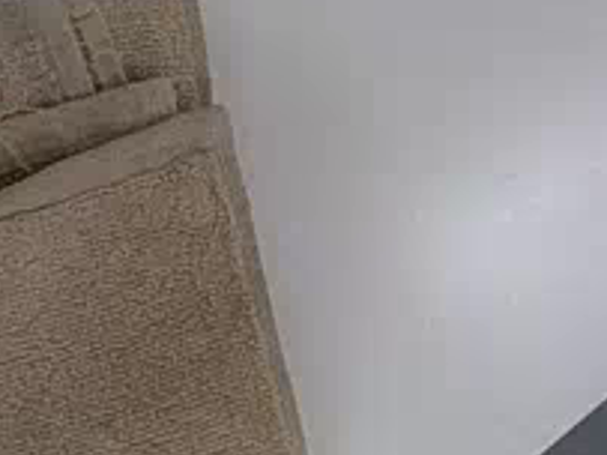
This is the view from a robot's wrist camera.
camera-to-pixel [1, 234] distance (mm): 189
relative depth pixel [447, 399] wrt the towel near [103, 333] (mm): 109
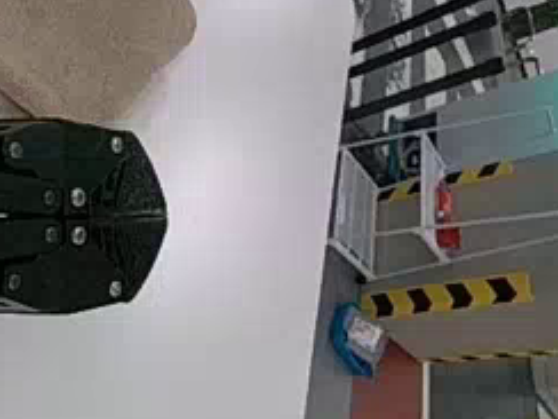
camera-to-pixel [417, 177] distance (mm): 2635
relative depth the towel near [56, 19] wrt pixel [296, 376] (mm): -170
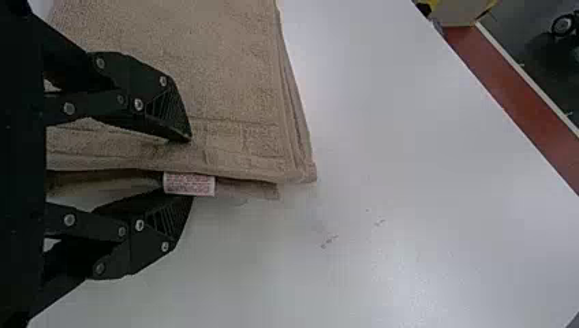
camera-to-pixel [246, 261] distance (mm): 188
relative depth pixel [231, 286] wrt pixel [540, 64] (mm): -2418
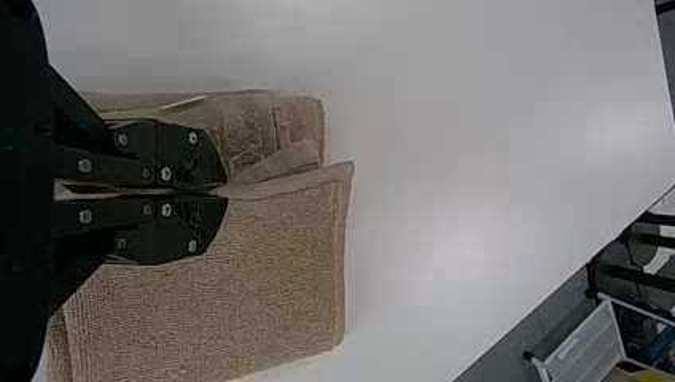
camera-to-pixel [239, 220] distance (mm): 219
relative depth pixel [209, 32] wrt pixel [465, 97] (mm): -102
